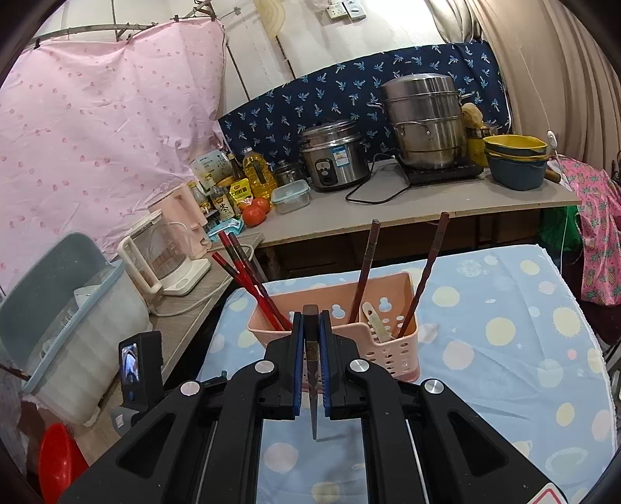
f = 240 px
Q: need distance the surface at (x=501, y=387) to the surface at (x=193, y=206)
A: 836 mm.
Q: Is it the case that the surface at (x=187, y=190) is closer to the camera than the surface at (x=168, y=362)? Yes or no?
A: No.
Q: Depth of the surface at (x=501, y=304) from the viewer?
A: 302 mm.
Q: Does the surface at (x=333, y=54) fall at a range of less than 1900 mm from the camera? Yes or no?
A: Yes.
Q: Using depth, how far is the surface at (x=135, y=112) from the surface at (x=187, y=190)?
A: 506 mm.
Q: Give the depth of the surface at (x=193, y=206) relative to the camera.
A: 669 mm.
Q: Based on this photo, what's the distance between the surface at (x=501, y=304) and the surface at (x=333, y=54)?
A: 1242 mm.
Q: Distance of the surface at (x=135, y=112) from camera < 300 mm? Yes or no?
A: No.
